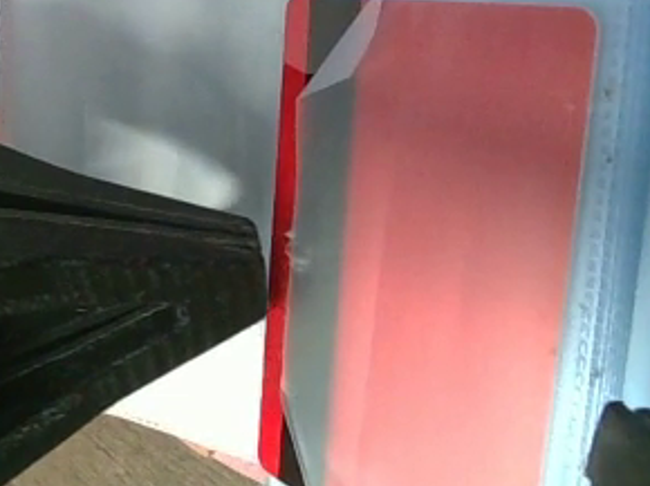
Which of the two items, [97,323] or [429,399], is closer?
[429,399]

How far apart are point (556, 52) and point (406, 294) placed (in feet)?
0.136

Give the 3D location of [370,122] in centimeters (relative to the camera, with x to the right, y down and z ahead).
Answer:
(0.7, -1.8, 13.3)

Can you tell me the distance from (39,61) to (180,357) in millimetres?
79

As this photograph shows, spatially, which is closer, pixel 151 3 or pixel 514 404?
pixel 514 404

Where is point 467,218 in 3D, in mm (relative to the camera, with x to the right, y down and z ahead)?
(19, -4, 124)

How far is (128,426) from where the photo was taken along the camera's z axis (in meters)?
0.219

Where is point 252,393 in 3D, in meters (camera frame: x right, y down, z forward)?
(-0.014, 0.027, 0.164)

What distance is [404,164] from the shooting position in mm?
130

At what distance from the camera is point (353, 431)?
0.476ft

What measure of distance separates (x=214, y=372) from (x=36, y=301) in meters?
0.050

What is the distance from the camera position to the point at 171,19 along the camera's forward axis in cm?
15.9

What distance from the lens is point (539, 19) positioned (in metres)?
0.113

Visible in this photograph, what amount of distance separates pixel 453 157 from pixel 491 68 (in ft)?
0.044

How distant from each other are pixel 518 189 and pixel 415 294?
0.077ft

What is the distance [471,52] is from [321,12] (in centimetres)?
2.9

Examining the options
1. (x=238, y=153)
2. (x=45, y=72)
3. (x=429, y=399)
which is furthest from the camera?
(x=45, y=72)

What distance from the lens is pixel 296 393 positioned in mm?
154

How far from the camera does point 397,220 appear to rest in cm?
13.2

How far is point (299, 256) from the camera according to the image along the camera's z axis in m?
0.148

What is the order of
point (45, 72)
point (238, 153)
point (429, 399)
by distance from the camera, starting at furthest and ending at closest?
point (45, 72) > point (238, 153) > point (429, 399)

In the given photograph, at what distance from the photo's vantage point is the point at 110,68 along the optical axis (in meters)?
0.171
